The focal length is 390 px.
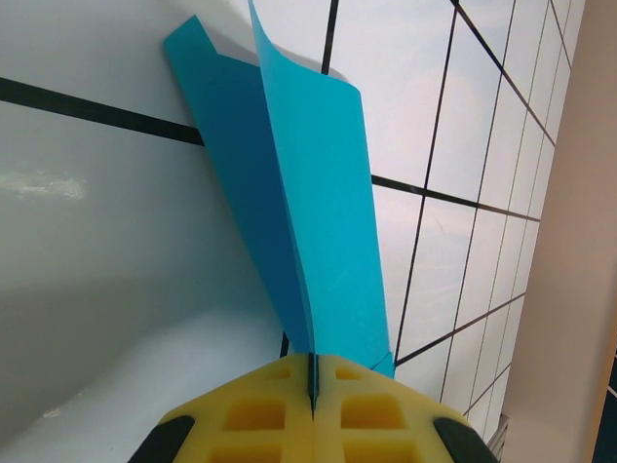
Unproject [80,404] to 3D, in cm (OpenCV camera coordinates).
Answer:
(-5.3, 4.0, 8.8)

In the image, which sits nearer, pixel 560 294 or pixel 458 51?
pixel 458 51

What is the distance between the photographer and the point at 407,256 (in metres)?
0.211

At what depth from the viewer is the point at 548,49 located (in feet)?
1.251

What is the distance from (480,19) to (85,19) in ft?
0.761

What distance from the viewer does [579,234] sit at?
0.534 m

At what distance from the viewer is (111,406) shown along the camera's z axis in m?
0.094

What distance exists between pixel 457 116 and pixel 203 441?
0.226m

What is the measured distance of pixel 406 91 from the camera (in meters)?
0.178

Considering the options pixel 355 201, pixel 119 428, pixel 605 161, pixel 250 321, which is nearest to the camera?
pixel 119 428

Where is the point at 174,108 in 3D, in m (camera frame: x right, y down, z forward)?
(-0.032, -0.030, 0.093)

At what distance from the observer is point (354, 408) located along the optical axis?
0.233ft

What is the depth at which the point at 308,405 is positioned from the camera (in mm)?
67

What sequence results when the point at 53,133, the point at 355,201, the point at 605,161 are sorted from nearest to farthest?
1. the point at 53,133
2. the point at 355,201
3. the point at 605,161

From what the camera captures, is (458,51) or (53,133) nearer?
(53,133)

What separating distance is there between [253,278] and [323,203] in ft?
0.112

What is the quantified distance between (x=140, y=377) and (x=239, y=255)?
4.2 centimetres

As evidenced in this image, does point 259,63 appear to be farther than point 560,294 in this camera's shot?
No

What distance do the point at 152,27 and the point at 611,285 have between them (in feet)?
2.060

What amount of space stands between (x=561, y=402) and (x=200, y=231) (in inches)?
25.49

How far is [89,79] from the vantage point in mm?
78

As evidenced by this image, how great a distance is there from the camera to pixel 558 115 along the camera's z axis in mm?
486

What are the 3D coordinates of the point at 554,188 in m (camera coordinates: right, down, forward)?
(0.352, -0.061, 0.547)
